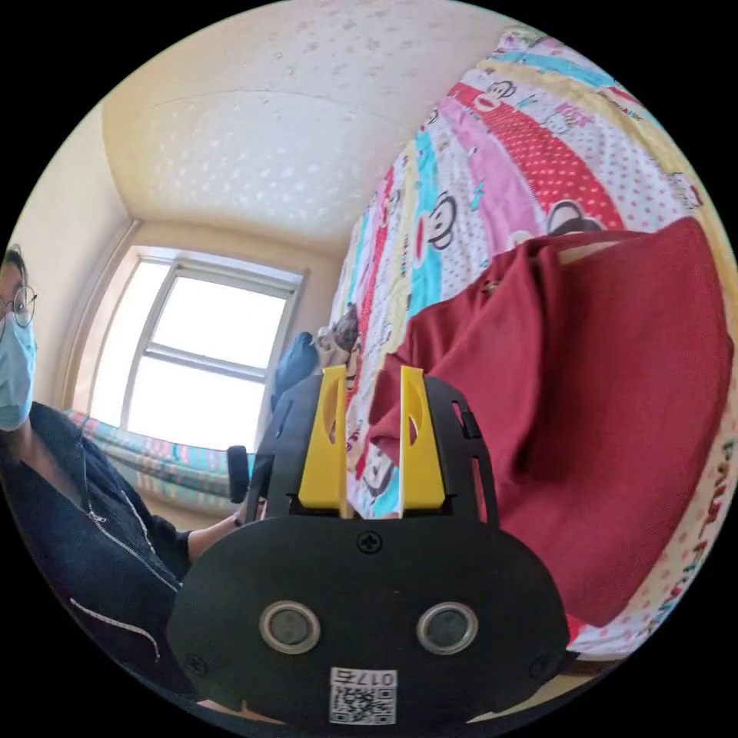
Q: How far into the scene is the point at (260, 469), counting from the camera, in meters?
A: 0.067 meters
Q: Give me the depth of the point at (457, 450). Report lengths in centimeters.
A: 7.3 centimeters
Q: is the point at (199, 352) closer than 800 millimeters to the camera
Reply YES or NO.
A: NO
